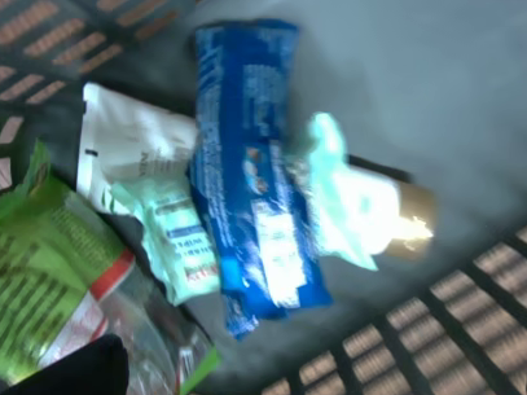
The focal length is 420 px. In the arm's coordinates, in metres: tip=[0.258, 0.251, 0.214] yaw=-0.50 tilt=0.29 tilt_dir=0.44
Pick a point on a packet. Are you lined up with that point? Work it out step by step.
Packet: pixel (249, 198)
Spot straight below the gripper: (277, 220)
Error right in the picture ≈ -0.014 m
Error up in the picture ≈ 0.011 m
Picture right, in the arm's axes = (cos(yaw), sin(yaw)) = (cos(-0.50), sin(-0.50)) = (0.878, -0.479)
Picture up, in the arm's axes = (-sin(yaw), cos(yaw)) = (0.479, 0.878)
Move = error right × picture right + error up × picture up = -0.014 × (0.878, -0.479) + 0.011 × (0.479, 0.878) = (-0.007, 0.016) m
Target = tip + move = (0.258, 0.251) + (-0.007, 0.016) = (0.251, 0.267) m
Length of the move = √((-0.007)² + 0.016²) = 0.017 m
Lined up (within 0.02 m)? 0.017 < 0.02, so yes
